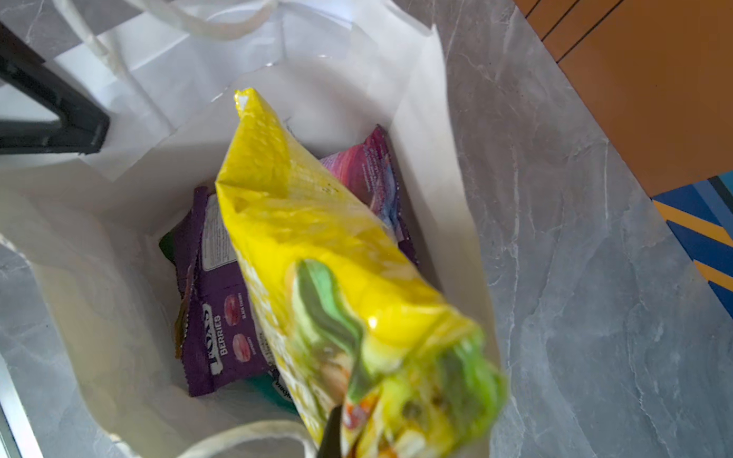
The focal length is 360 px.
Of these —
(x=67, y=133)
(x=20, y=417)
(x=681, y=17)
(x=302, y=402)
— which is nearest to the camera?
(x=302, y=402)

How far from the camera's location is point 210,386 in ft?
0.745

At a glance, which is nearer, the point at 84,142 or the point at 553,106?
the point at 84,142

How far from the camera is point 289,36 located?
16.4cm

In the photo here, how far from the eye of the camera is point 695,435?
0.421 m

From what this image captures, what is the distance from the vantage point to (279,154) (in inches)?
4.71

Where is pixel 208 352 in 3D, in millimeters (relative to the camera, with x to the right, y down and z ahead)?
(-104, 75, 229)

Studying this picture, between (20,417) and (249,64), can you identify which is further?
(20,417)

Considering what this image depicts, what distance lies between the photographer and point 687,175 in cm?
42.3

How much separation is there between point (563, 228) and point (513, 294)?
0.346 feet

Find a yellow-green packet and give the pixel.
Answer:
(322,254)

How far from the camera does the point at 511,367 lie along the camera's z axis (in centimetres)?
39.8

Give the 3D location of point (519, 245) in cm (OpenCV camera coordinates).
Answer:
(17.9, 1.8, 42.8)

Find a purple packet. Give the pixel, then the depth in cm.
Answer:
(223, 342), 22.6 cm

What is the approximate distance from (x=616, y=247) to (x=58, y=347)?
2.022 ft

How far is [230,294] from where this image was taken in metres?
0.224

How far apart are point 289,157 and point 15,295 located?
38.2 cm

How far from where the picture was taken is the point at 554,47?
48.2 centimetres

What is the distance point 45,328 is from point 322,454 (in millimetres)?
392
